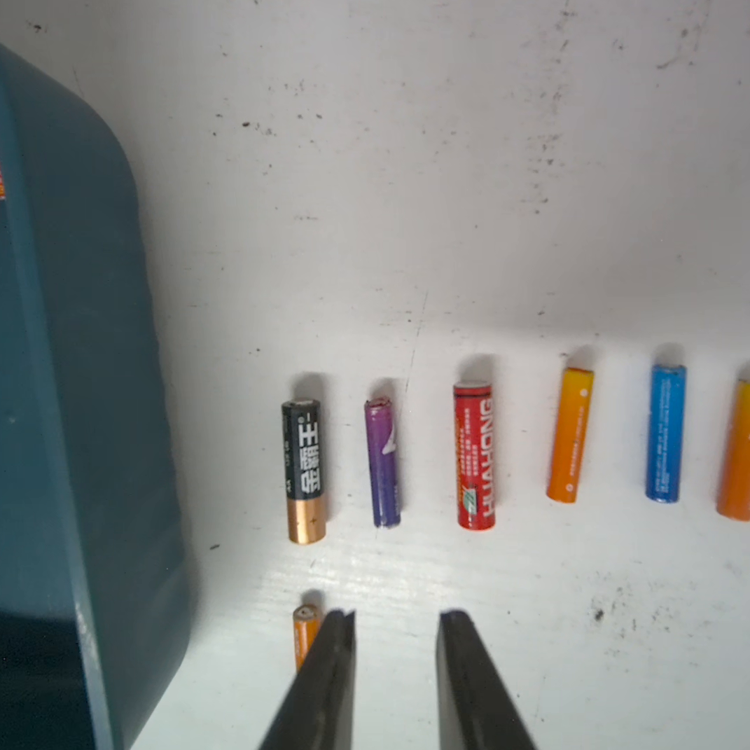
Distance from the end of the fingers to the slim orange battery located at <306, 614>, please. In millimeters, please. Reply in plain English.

Right now, the slim orange battery located at <306, 614> is 98 millimeters from the gripper tips.

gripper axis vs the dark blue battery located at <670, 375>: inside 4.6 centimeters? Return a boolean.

False

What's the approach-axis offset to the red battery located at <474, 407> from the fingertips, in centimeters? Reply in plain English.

Depth-wise, along the approach, the red battery located at <474, 407> lies in front of the fingers by 7 centimeters.

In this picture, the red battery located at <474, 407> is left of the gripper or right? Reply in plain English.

The red battery located at <474, 407> is positioned to the gripper's right.

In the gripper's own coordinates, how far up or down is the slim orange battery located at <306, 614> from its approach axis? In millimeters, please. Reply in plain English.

The up/down offset of the slim orange battery located at <306, 614> from the tool axis, in the gripper's frame, is 72 millimeters down.

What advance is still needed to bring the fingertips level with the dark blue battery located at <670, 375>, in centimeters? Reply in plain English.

The forward distance from the fingertips along the gripper's pointing direction to the dark blue battery located at <670, 375> is 7 centimeters.

